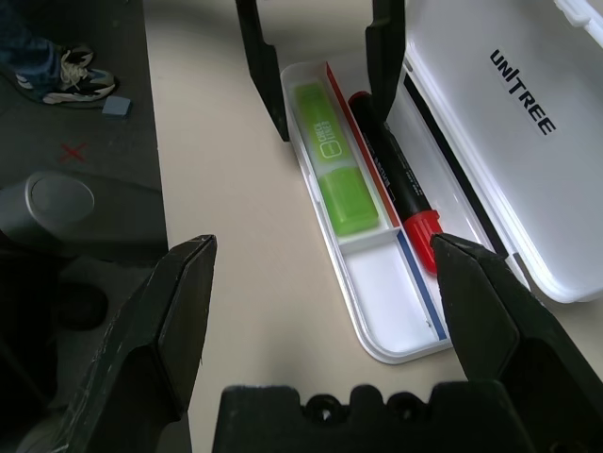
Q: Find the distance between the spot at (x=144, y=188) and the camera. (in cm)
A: About 45.2 cm.
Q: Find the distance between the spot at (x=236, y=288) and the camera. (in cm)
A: About 20.0 cm.
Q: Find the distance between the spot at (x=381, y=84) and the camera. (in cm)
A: About 19.6 cm.
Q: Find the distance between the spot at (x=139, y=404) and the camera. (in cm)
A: About 7.6 cm.
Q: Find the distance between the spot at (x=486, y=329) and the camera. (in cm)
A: About 8.8 cm.
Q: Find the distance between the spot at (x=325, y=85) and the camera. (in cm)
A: About 24.8 cm.
